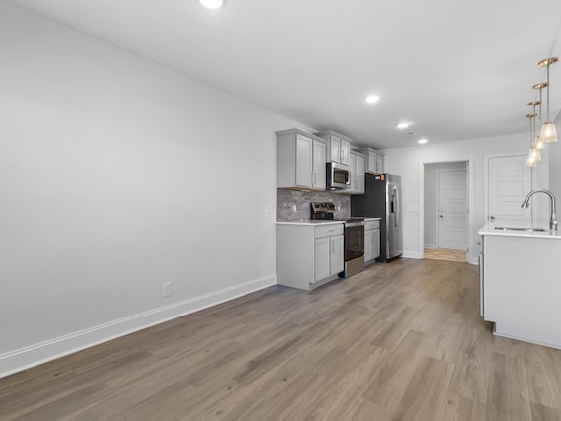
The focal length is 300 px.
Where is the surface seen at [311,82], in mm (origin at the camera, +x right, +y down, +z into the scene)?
(321, -1374, 3222)

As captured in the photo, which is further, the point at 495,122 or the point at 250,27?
the point at 495,122

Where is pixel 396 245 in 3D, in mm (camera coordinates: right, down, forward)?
(2423, 725, 6387)

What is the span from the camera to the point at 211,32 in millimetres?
2285

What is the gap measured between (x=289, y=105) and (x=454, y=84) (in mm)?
1868

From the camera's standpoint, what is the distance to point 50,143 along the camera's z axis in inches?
81.9

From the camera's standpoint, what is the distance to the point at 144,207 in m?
2.67

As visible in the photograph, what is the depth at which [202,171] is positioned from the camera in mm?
3206

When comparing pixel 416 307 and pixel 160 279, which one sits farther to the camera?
pixel 416 307

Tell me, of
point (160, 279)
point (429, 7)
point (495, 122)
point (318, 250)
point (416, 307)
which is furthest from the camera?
point (495, 122)

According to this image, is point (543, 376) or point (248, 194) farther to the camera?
point (248, 194)

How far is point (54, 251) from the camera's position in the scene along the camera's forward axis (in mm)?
2105

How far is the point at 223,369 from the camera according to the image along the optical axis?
2.04 m

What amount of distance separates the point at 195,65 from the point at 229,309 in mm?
2510

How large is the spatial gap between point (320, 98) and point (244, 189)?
1.47m

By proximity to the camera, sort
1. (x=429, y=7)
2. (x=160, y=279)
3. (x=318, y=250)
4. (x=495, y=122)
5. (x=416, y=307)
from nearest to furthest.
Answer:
(x=429, y=7), (x=160, y=279), (x=416, y=307), (x=318, y=250), (x=495, y=122)

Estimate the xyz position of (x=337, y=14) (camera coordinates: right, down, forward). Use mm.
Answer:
(393, -1364, 2099)

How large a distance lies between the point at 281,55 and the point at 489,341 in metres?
3.01

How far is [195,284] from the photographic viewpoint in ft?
10.3

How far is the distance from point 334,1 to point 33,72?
2119 mm

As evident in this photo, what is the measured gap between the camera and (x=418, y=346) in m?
2.44

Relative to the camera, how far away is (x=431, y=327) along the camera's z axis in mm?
2830

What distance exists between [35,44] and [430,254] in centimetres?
761
